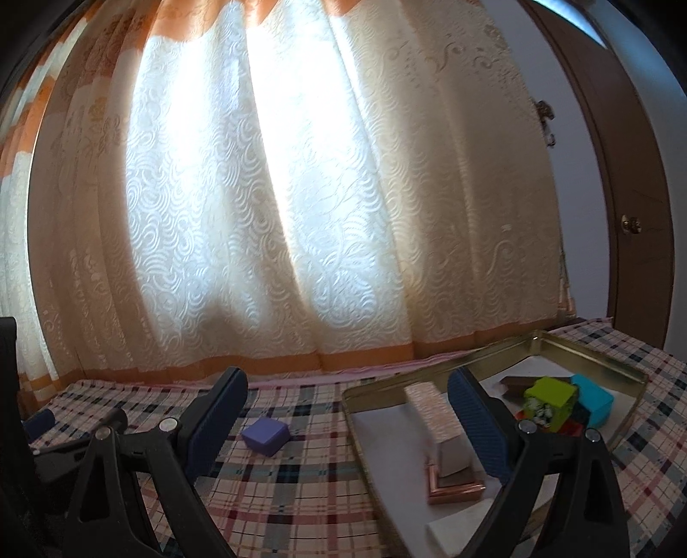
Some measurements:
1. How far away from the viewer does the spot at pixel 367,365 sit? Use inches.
15.5 inches.
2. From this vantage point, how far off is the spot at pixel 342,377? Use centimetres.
36.9 centimetres.
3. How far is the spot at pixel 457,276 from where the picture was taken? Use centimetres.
36.5 centimetres.
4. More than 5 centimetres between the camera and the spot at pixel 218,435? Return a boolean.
True
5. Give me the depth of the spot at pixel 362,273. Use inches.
13.9 inches.
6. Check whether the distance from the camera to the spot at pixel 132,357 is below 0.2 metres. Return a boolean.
False
